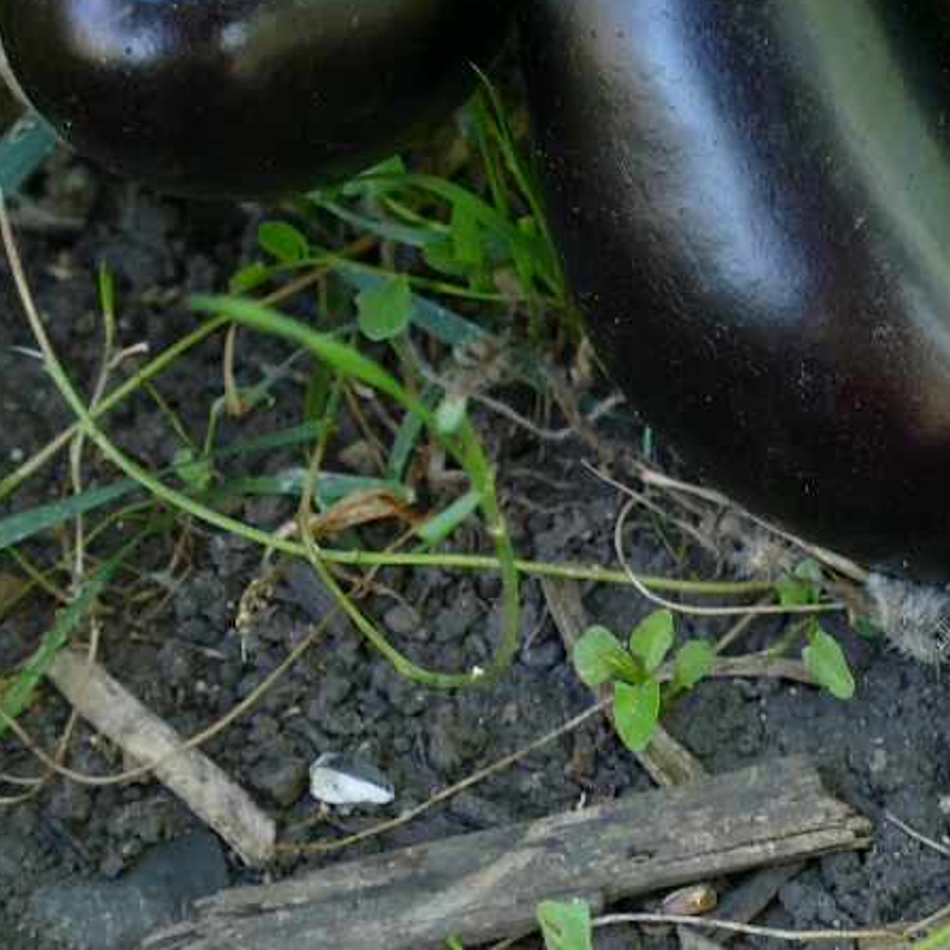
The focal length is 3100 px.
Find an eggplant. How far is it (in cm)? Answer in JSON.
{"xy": [842, 223], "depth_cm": 49.7}
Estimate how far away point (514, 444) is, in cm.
59.1
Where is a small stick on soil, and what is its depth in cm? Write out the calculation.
Position in the image: (164, 755)
Edges: (56, 658), (274, 851)
Apparent span = √((274 − 56)² + (851 − 658)²) = 291 px
Physical span ≈ 5.2 cm
Depth = focal length × physical span / apparent span = 3100 × 5.2 / 291 = 55.4 cm
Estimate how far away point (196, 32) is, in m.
0.526
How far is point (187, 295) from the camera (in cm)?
61.6
